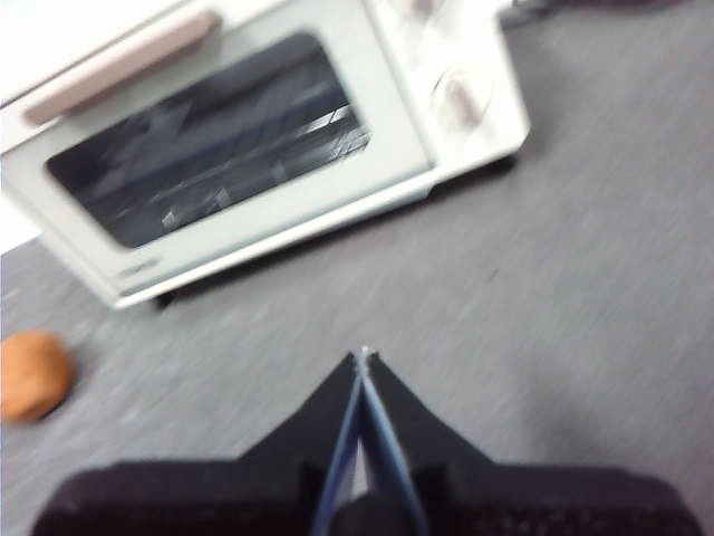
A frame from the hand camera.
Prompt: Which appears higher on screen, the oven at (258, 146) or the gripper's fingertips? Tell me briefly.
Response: In the photo, the oven at (258, 146) appears higher than the gripper's fingertips.

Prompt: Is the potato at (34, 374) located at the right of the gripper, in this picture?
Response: No.

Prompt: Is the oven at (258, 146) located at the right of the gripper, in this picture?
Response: No.

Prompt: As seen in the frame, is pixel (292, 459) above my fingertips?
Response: No.

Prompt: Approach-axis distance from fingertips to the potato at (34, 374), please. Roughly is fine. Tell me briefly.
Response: 21 centimetres in the pointing direction.

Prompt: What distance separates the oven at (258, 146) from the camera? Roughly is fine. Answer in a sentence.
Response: The camera is 35 centimetres from the oven at (258, 146).

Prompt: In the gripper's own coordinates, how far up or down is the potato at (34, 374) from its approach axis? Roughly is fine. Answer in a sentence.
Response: You need 14 centimetres down.

